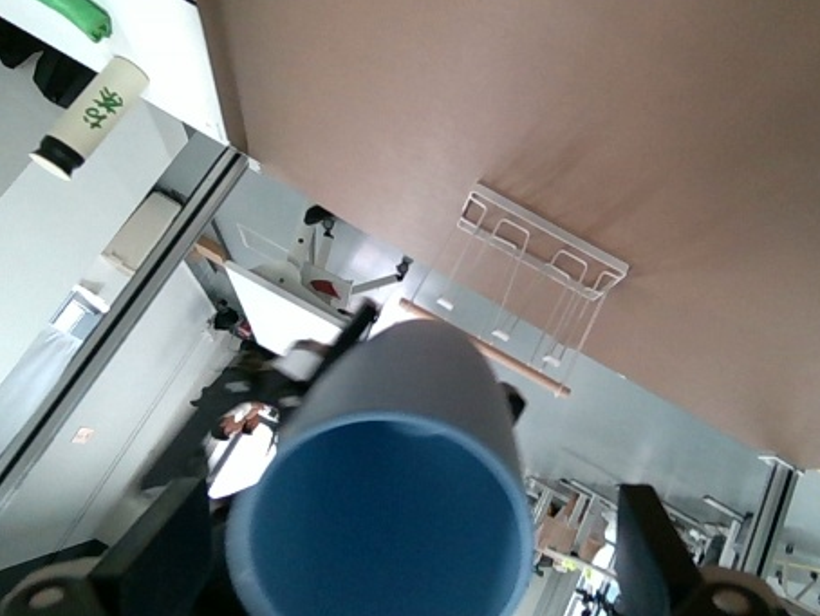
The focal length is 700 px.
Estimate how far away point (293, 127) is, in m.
1.044
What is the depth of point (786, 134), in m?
0.573
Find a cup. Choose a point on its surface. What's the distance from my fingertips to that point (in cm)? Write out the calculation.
Where the fingertips would meet: pixel (419, 497), depth ≈ 16.4 cm
Cup: pixel (382, 537), depth ≈ 24.6 cm
Forward = object depth - fingertip depth = 24.6 - 16.4 = 8.2 cm
Right of the fingertips ≈ -1.9 cm
Down from the fingertips ≈ 4.4 cm
Total distance = √(forward² + right² + down²) = √(8.2² + (-1.9)² + 4.4²) = 9.5 cm
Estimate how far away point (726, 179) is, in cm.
66.1
